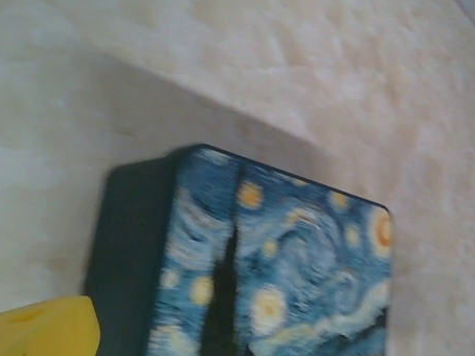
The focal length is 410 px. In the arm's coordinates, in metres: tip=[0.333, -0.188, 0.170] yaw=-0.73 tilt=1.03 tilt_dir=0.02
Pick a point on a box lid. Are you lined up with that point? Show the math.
Box lid: at (275, 293)
Where the gripper would land if lowered straight down: (47, 276)
Offset right in the image ~ 0.075 m
Offset up in the image ~ -0.007 m
Image right, in the arm's axes = (cos(yaw), sin(yaw)) = (cos(-0.73), sin(-0.73)) = (0.745, -0.667)
Image up, in the arm's axes = (-sin(yaw), cos(yaw)) = (0.667, 0.745)
Move = offset right * image right + offset up * image up = 0.075 * (0.745, -0.667) + (-0.007) * (0.667, 0.745) = (0.051, -0.055) m
Goal = tip + move = (0.333, -0.188) + (0.051, -0.055) = (0.384, -0.243) m
Distance to move = sqrt(0.051**2 + (-0.055)**2) = 0.075 m
Lined up (within 0.02 m)? 0.075 >= 0.02, so no
